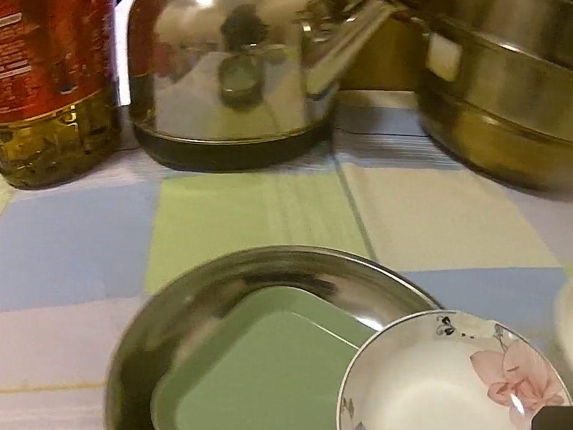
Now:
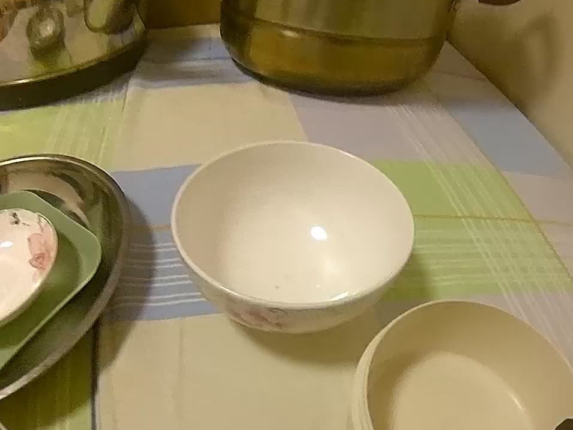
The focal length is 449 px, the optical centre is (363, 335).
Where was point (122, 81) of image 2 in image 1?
[321, 152]
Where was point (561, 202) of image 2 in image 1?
out of view
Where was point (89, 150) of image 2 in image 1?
[331, 235]
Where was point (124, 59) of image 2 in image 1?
[320, 127]
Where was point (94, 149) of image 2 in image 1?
[336, 235]
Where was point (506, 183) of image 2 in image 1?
out of view
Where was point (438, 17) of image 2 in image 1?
out of view
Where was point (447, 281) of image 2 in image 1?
out of view
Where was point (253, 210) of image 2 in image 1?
out of view
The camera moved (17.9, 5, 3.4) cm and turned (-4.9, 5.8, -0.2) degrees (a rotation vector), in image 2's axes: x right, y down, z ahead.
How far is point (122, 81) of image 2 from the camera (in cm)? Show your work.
Match in image 1: (321, 152)
Lens distortion: too large to triangulate
Depth ~ 38.0 cm
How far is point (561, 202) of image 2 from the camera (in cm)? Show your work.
Match in image 1: out of view, so can't triangulate
Depth ~ 39.9 cm
